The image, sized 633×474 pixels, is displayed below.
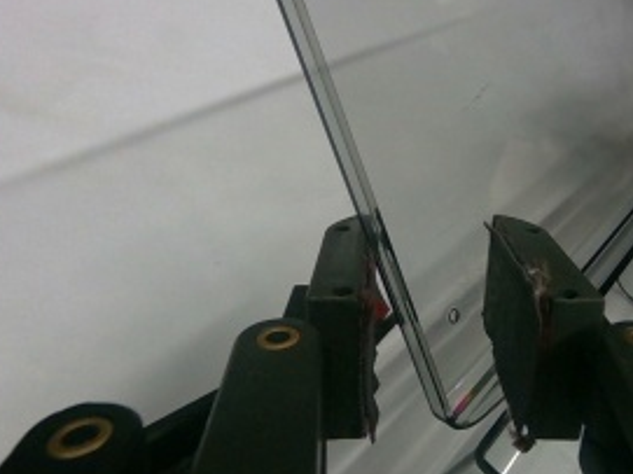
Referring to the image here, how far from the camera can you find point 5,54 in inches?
8.29

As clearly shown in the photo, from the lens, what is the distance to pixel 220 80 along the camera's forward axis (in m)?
0.222

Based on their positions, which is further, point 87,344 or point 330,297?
point 87,344

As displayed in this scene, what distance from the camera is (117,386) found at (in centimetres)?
13.9

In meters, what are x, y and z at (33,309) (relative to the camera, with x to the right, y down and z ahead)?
(-0.076, 0.020, 0.149)

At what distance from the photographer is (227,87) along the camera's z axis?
0.723 feet

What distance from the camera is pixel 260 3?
0.267 meters

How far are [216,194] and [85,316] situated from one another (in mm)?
58

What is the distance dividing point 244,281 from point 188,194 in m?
0.040

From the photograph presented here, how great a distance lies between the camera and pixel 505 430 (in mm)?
97

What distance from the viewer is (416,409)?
0.478 feet

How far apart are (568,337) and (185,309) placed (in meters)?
0.115

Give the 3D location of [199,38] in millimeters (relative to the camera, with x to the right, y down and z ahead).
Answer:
(-52, -90, 238)

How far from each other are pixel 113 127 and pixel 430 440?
15.4 centimetres

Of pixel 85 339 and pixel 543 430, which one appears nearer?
pixel 543 430

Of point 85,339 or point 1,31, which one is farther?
point 1,31

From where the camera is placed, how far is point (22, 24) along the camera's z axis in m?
0.223

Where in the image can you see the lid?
[498, 92]
